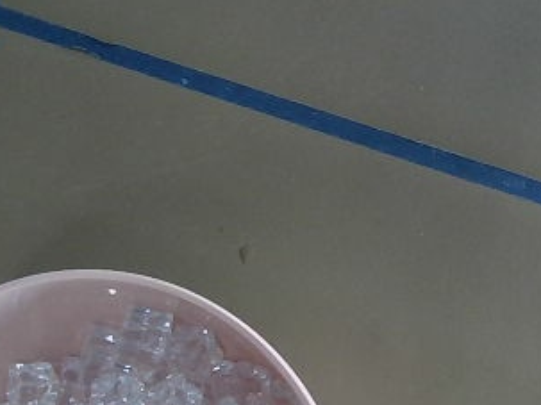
**Tell me how far into the scene point [282, 229] sits, measured from the camera. Say it as you would aloud.**
forty centimetres

**Tell me how far into the scene point [206, 166] sits, measured from the camera. Say it as you would aloud.**
forty-two centimetres

**Tell me how far into the scene point [25, 398] sits, measured from the camera. Say it as you would aloud.**
thirty-eight centimetres

**Tell me how far into the scene point [456, 361] sits, measured from the camera. Say it as you would aloud.**
thirty-seven centimetres

**Tell me how far into the scene point [0, 15] sits, measured from the camera. Say it as you would aloud.**
forty-five centimetres

**Tell me how far into the scene point [459, 220] sits, measured from the camera. Say it as you would aloud.**
thirty-eight centimetres

**I'm wondering how far point [25, 398] is from point [456, 361]. Say it as you would aloud.**
nineteen centimetres

